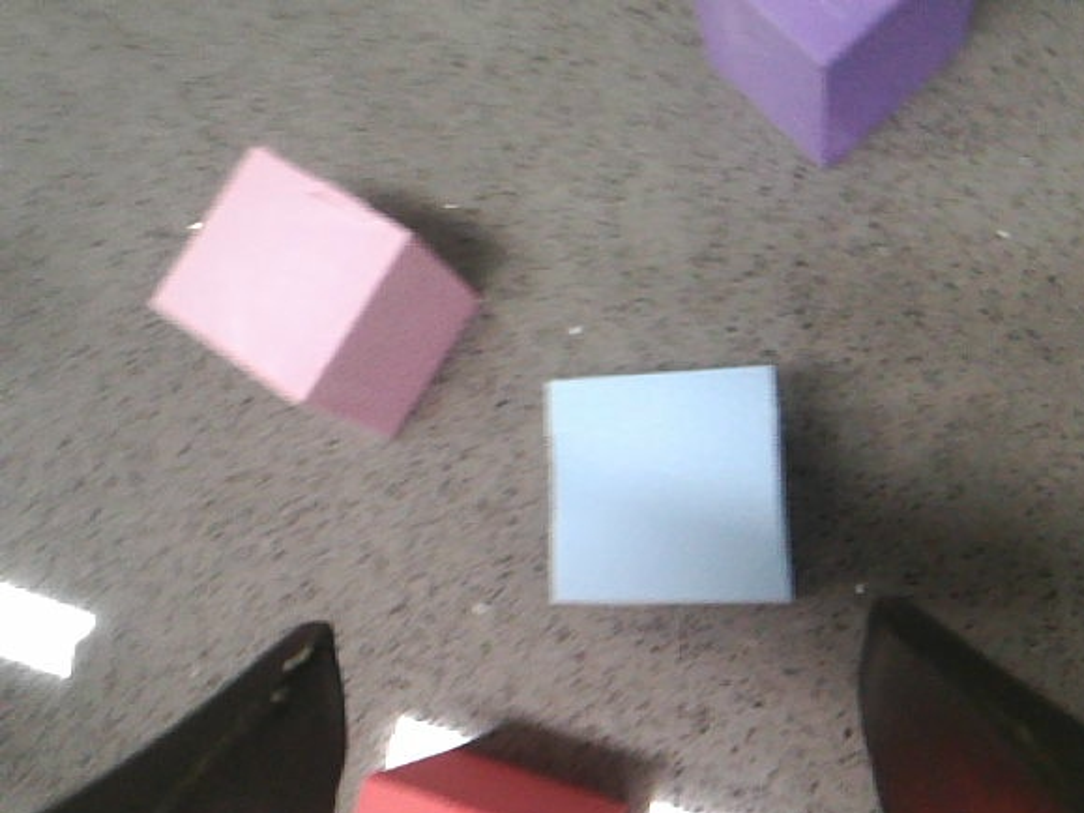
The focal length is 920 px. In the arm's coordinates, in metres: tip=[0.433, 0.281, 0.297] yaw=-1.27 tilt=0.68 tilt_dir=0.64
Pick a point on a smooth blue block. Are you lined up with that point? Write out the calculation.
Smooth blue block: at (667, 459)
Going straight down, the gripper lands at: (763, 684)
Offset right in the picture ≈ -0.013 m
Offset up in the picture ≈ 0.054 m
Picture right, in the arm's axes = (cos(yaw), sin(yaw)) = (cos(-1.27), sin(-1.27)) = (0.296, -0.955)
Picture up, in the arm's axes = (-sin(yaw), cos(yaw)) = (0.955, 0.296)
Move = offset right · picture right + offset up · picture up = -0.013 · (0.296, -0.955) + 0.054 · (0.955, 0.296) = (0.048, 0.028) m
Goal = tip + move = (0.433, 0.281) + (0.048, 0.028) = (0.481, 0.309) m
Distance to move = √(0.048² + 0.028²) = 0.056 m
Lined up (within 0.02 m)? 0.056 ≥ 0.02, so no
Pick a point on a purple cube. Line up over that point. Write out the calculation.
Purple cube: at (826, 66)
Going straight down, the gripper lands at: (763, 684)
Offset right in the picture ≈ 0.034 m
Offset up in the picture ≈ 0.158 m
Picture right, in the arm's axes = (cos(yaw), sin(yaw)) = (cos(-1.27), sin(-1.27)) = (0.296, -0.955)
Picture up, in the arm's axes = (-sin(yaw), cos(yaw)) = (0.955, 0.296)
Move = offset right · picture right + offset up · picture up = 0.034 · (0.296, -0.955) + 0.158 · (0.955, 0.296) = (0.161, 0.014) m
Goal = tip + move = (0.433, 0.281) + (0.161, 0.014) = (0.594, 0.295) m
Distance to move = √(0.161² + 0.014²) = 0.162 m
Already lined up (within 0.02 m)? 0.162 ≥ 0.02, so no
